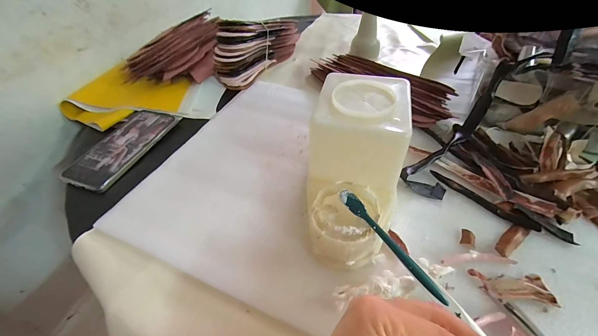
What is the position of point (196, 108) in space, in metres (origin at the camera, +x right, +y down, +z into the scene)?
(-0.178, -0.105, 0.481)

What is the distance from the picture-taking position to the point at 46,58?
1.495ft

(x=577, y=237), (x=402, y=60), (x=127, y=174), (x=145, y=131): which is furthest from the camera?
(x=402, y=60)

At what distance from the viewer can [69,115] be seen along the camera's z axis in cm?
48.2

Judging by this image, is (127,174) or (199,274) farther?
(127,174)

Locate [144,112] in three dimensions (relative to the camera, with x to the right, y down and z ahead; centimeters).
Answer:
(-26.3, -9.6, 47.0)

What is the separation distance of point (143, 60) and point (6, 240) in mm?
378

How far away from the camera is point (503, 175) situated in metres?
0.331

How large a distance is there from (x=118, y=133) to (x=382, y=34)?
0.661 meters

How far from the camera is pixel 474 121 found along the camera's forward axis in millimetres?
386

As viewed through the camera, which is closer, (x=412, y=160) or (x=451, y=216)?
(x=451, y=216)

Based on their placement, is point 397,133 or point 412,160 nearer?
point 397,133

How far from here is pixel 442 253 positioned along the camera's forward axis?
0.282m

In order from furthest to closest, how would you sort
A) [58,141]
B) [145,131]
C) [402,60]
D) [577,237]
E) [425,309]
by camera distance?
[402,60]
[58,141]
[145,131]
[577,237]
[425,309]

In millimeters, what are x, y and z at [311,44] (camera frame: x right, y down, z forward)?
(32, -309, 687)

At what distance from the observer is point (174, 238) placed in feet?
1.036

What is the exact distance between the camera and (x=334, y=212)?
29.3cm

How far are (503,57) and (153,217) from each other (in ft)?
1.601

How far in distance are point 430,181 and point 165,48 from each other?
0.512 meters

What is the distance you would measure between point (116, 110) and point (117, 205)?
0.220 meters

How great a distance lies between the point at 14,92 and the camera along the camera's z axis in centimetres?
43.2

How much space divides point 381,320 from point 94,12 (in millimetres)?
678

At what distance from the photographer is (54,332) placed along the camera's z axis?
0.548 meters
